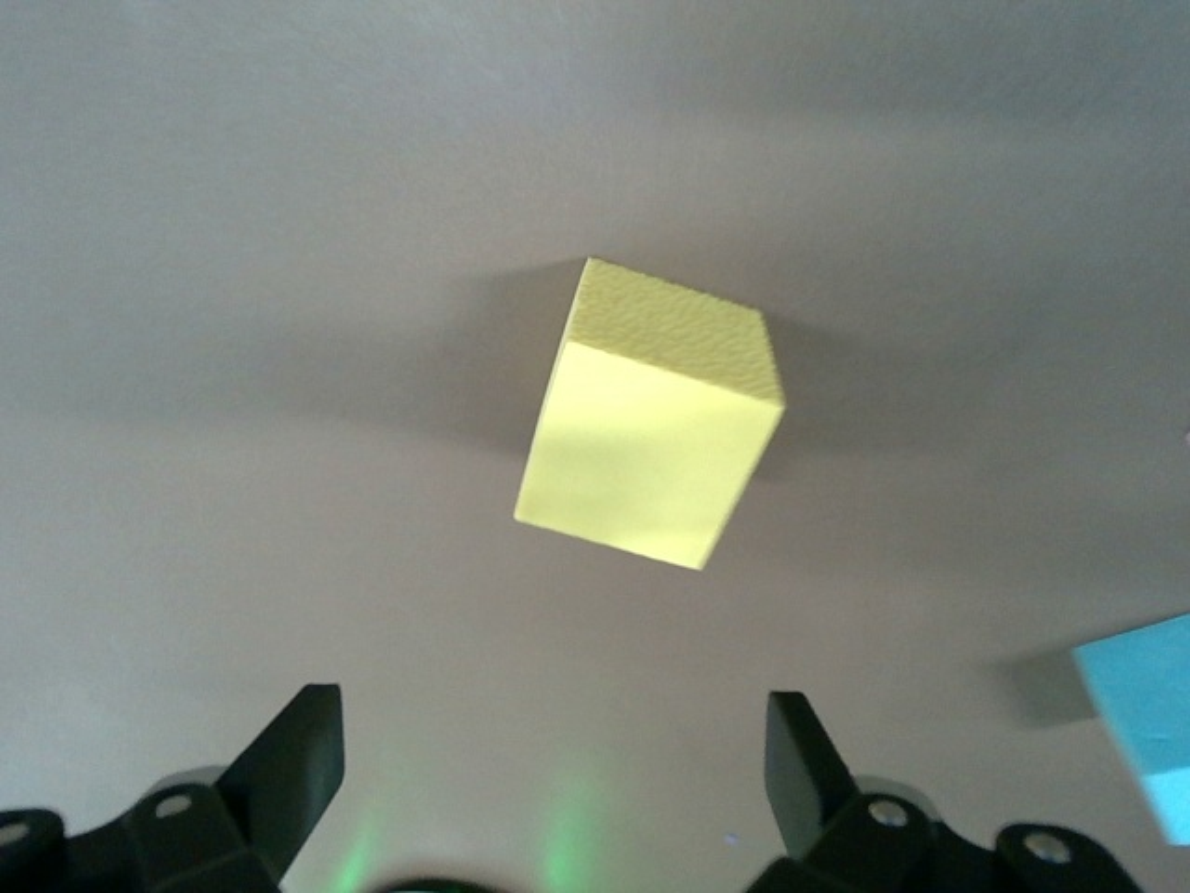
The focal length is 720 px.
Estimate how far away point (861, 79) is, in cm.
19.6
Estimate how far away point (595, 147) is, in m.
0.211
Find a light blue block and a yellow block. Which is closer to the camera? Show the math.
Light blue block: pixel (1135, 670), depth ≈ 29.9 cm
Yellow block: pixel (662, 408), depth ≈ 19.2 cm
Comparison: 19.2 < 29.9
Answer: yellow block
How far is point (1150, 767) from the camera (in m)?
0.273
